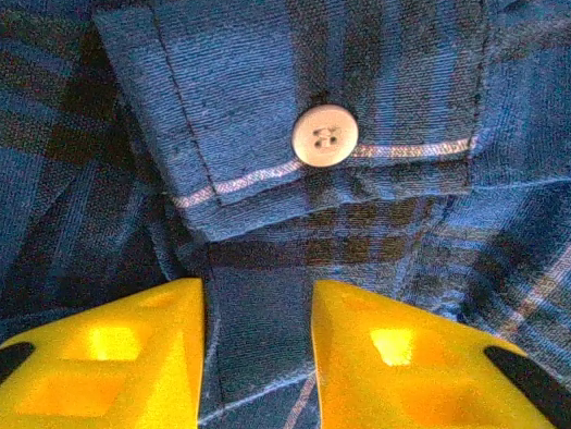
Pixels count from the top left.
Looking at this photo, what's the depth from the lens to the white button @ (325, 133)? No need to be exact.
around 73 mm
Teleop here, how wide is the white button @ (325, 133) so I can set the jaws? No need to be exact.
around 11 mm
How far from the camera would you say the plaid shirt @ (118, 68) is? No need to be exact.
around 61 mm
